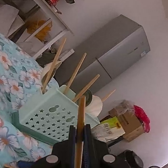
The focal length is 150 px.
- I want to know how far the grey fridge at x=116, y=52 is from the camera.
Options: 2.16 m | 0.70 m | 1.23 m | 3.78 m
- 2.16 m
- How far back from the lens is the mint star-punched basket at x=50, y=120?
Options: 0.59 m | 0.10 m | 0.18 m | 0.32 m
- 0.32 m
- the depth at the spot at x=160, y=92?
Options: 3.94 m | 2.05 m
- 2.05 m
